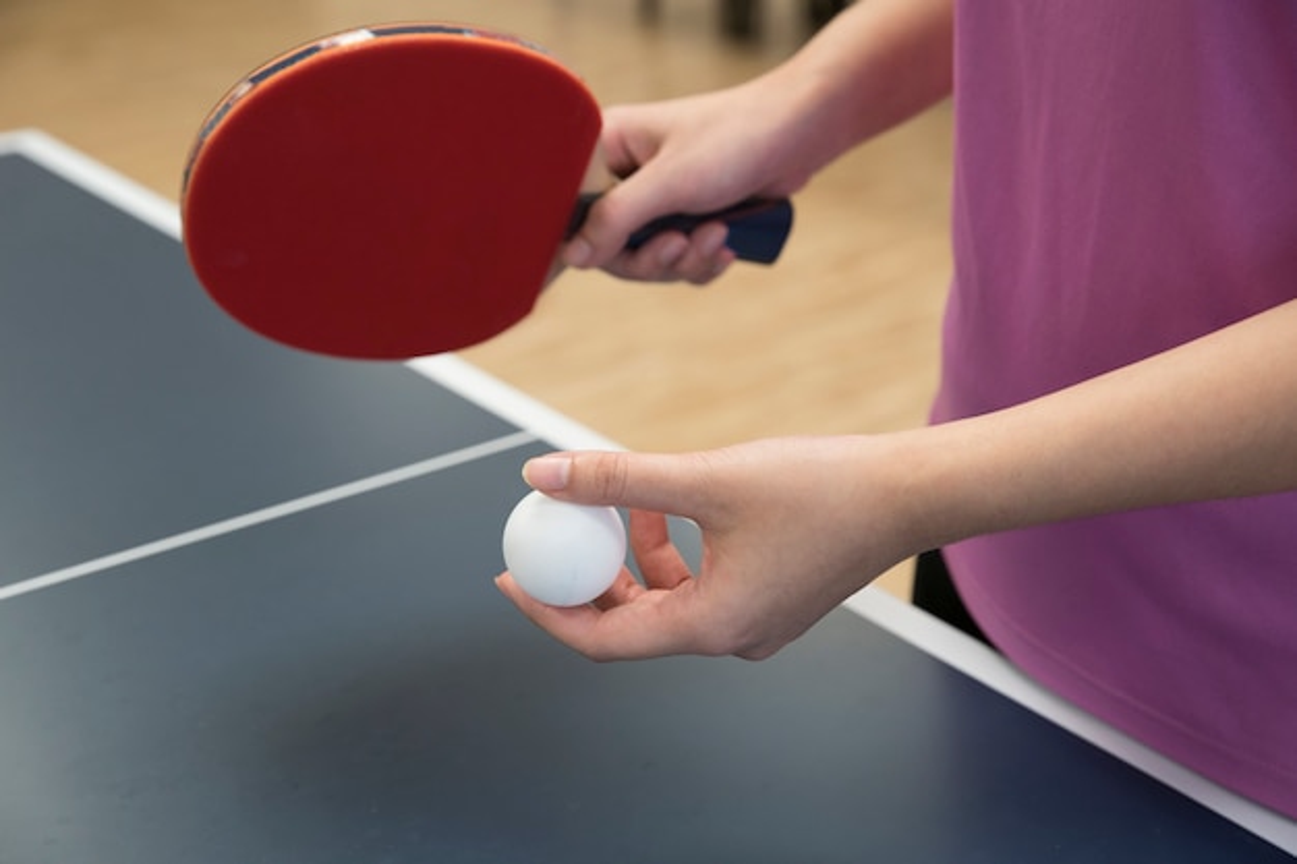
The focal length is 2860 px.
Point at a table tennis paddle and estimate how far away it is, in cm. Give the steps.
Location: (405, 189)
Edges: (181, 210), (786, 202)
Size in pixels = sqrt((786 - 181)**2 + (210 - 202)**2) = 605 px
Actual size ~ 23.0 cm
Depth = focal length * actual size / size in pixels = 2860 * 23.0 / 605 = 108.7 cm
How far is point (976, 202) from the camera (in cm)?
108.5
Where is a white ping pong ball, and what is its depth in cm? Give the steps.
Location: (562, 550)
Edges: (504, 535), (622, 562)
Size in pixels = sqrt((622 - 504)**2 + (562 - 535)**2) = 121 px
Actual size ~ 4.0 cm
Depth = focal length * actual size / size in pixels = 2860 * 4.0 / 121 = 94.5 cm
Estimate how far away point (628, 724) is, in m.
1.05
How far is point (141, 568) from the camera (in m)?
1.17
